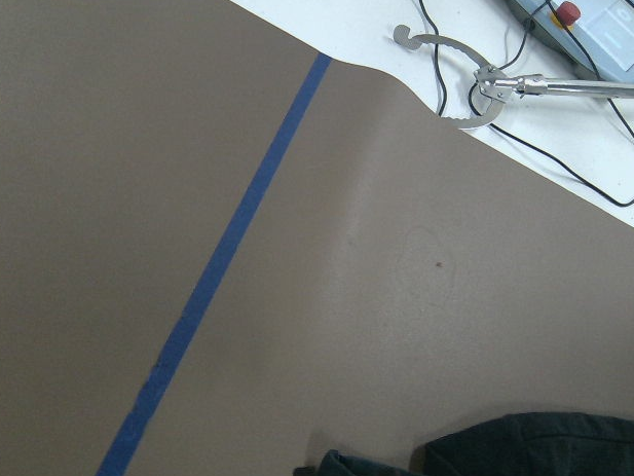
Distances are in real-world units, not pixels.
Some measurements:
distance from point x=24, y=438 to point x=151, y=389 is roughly 2.0 inches
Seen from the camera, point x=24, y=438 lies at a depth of 7.5 inches.
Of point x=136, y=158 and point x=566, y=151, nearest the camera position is point x=136, y=158.
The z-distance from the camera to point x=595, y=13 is 25.9 inches.
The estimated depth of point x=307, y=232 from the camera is 10.8 inches.
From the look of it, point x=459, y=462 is 9.5 inches from the camera.
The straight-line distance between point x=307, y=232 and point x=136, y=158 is 4.0 inches.
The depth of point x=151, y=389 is 8.4 inches.
